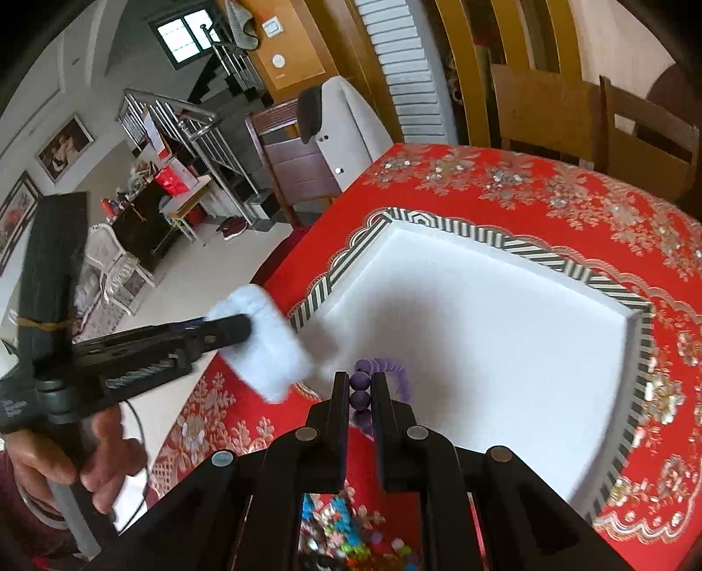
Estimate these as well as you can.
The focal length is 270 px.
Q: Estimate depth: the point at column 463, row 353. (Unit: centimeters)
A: 22.5 cm
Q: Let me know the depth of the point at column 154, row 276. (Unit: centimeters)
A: 240.4 cm
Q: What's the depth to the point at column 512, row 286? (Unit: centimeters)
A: 24.1 cm
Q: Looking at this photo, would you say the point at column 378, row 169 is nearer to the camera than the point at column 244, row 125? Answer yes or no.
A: yes
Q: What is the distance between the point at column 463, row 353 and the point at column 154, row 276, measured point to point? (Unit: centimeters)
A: 321.0 cm
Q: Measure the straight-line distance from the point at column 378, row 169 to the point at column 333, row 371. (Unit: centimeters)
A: 38.8 cm
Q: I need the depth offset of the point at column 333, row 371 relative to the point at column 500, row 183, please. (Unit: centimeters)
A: -7.9 cm
